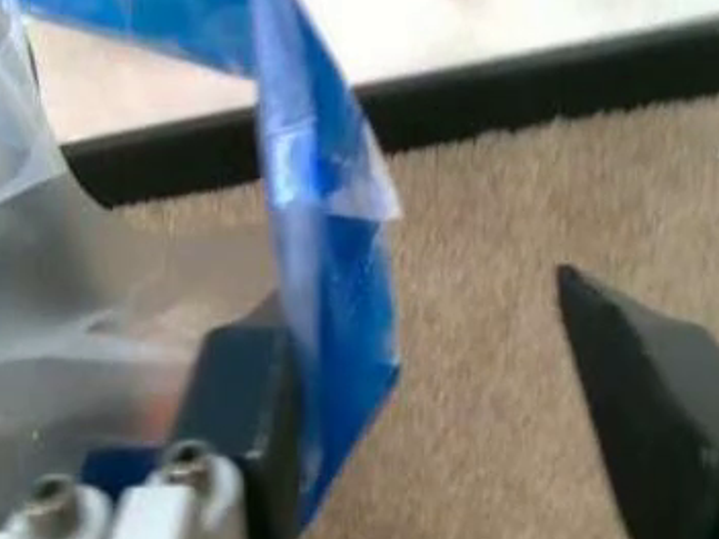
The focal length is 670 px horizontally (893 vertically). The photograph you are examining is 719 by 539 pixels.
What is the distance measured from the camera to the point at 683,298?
42.2 cm

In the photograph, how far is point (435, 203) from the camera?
49.6cm

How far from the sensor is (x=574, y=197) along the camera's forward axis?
47.8cm

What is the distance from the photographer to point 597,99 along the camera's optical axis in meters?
0.502

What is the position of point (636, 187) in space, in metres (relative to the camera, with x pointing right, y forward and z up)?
(0.196, 0.473, 0.044)

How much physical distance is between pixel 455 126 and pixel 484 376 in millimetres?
163

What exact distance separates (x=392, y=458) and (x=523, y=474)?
0.077 meters

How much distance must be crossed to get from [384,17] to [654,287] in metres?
0.227

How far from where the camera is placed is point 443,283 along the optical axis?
460 millimetres

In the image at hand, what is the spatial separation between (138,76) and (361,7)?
0.543ft

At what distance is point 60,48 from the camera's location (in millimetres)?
471

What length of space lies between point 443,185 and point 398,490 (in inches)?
7.45

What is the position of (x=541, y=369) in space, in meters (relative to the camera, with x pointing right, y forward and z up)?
(0.113, 0.414, -0.047)

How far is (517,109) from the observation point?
50.5 centimetres

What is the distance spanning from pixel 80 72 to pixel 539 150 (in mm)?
338

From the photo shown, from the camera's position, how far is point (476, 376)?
1.375 feet

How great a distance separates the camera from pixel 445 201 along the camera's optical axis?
49.4 cm

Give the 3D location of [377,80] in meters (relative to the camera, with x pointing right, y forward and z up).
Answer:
(0.013, 0.497, 0.104)
